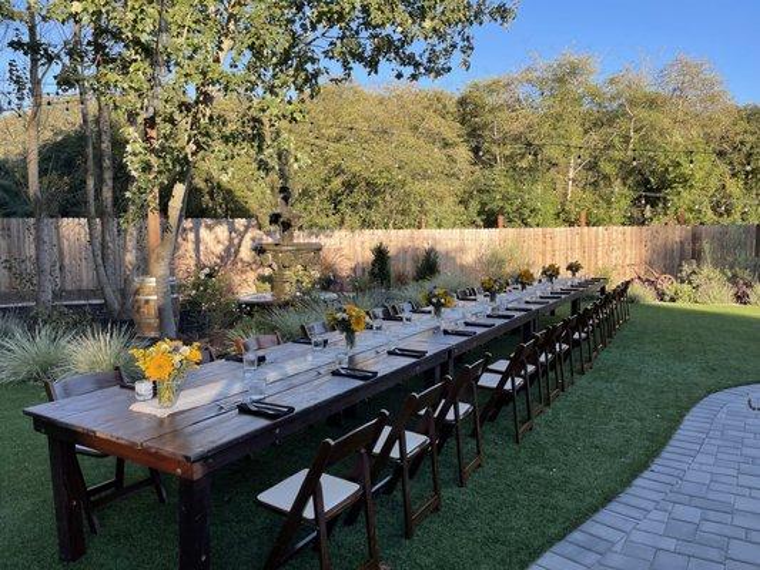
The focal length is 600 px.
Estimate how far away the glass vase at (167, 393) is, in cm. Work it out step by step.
Opposite edges: (169, 379), (168, 407)
Physical size ≈ 14.2 cm
Size in the image = sqrt((169 - 168)^2 + (407 - 379)^2) = 28 px
Depth = focal length * physical size / size in the image = 600 * 14.2 / 28 = 304.3 cm
